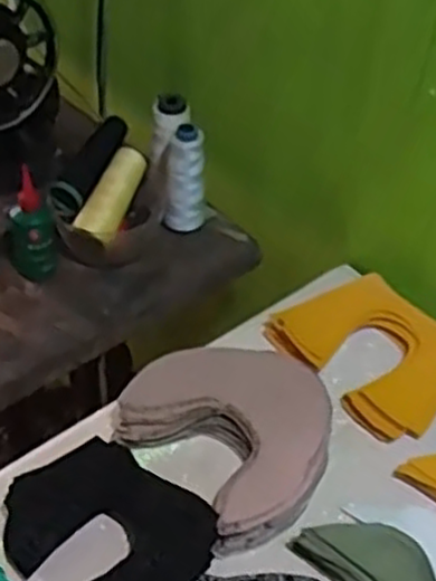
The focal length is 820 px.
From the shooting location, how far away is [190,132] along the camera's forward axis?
857 millimetres

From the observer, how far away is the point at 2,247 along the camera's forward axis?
86.4 cm

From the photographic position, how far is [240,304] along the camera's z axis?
0.939m

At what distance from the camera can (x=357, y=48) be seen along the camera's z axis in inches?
30.69

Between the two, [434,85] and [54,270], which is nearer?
[434,85]

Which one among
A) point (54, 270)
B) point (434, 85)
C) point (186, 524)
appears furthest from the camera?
point (54, 270)

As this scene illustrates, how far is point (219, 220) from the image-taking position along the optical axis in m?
0.935

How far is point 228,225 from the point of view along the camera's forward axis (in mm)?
937

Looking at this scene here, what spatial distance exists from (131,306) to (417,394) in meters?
0.294

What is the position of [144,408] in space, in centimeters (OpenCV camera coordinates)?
(-6.2, 10.0, 68.4)

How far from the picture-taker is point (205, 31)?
91.5 cm

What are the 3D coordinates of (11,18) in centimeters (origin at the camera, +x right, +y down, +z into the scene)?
(-19.8, -25.4, 82.7)

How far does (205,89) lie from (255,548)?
52.1cm

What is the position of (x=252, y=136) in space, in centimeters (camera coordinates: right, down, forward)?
(3.4, -15.7, 91.2)

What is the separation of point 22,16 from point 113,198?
7.38 inches

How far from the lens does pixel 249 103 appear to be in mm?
901

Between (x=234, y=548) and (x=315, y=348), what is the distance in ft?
0.735

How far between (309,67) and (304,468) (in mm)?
386

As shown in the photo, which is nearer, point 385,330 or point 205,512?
point 205,512

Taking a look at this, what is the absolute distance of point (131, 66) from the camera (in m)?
0.996

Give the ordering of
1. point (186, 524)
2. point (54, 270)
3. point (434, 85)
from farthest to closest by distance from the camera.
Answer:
point (54, 270) > point (434, 85) > point (186, 524)

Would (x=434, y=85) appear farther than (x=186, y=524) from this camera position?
Yes

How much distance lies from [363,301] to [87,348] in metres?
0.269
